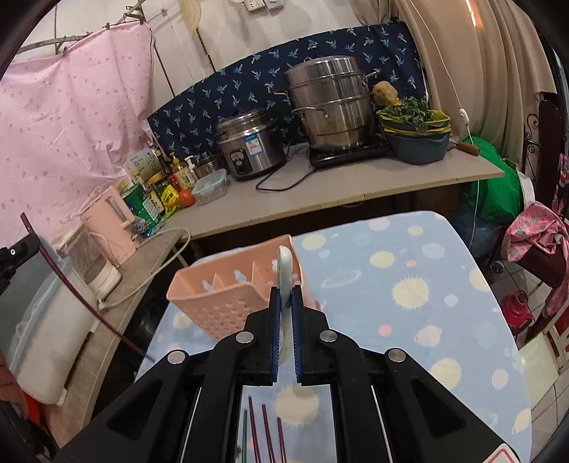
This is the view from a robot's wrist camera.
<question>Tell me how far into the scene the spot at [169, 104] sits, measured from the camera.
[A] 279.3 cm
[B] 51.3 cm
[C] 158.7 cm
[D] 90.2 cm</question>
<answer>[D] 90.2 cm</answer>
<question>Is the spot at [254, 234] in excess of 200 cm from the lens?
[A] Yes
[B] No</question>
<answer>[B] No</answer>
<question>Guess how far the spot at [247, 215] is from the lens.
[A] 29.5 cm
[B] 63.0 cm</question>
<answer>[B] 63.0 cm</answer>
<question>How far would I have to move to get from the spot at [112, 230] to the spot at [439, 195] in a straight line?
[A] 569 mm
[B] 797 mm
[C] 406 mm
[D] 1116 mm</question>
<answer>[D] 1116 mm</answer>
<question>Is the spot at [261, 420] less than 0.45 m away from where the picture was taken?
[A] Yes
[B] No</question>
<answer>[A] Yes</answer>
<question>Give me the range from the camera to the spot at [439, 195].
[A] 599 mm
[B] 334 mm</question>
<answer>[A] 599 mm</answer>
